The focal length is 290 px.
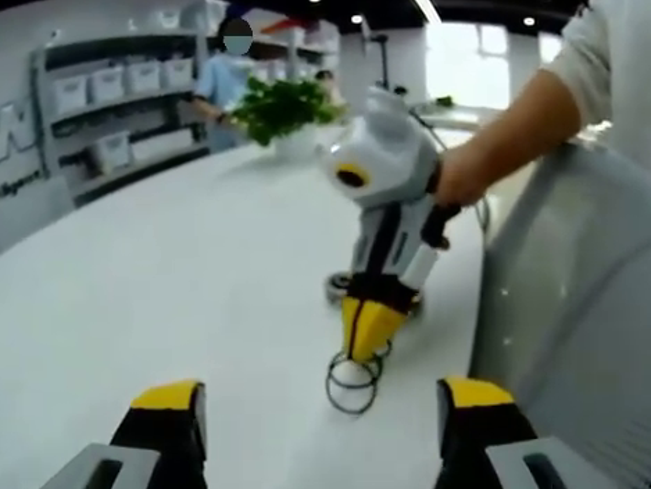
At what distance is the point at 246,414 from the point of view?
0.634ft

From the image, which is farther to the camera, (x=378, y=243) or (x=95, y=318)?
(x=95, y=318)

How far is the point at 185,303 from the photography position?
12.54 inches

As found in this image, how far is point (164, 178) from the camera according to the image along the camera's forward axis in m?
1.001

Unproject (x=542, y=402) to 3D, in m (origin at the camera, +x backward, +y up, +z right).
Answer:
(-0.150, -0.114, 0.160)

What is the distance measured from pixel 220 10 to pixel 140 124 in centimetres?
143.1

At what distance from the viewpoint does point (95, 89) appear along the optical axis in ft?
4.688

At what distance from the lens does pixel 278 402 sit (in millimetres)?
205

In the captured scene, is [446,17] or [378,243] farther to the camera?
[446,17]

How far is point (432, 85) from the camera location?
4229 millimetres

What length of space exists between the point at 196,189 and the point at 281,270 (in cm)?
53.9

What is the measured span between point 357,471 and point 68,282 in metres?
0.520

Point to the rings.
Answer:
(353, 385)

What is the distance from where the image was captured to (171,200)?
711 millimetres

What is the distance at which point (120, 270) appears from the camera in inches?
15.53

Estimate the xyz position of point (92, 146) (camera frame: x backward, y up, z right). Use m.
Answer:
(-1.752, 0.807, -1.891)

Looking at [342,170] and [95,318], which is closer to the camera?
[342,170]

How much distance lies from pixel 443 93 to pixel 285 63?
264.1 centimetres
